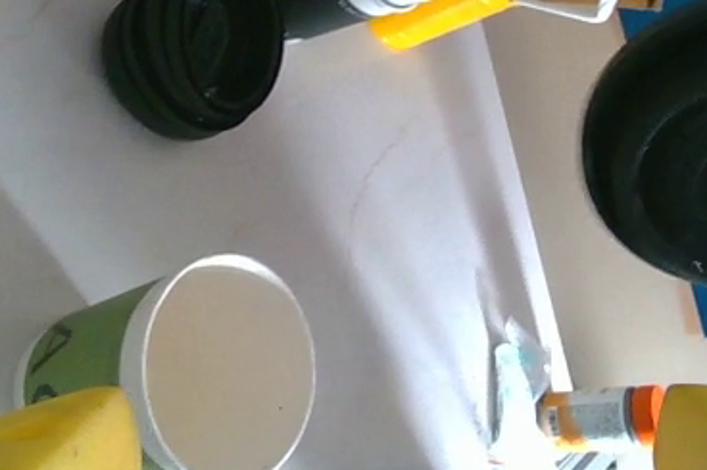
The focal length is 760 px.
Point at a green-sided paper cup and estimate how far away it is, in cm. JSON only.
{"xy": [204, 346], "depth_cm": 29.3}
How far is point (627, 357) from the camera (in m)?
0.797
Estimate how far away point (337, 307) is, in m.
0.512
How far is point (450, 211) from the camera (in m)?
0.663
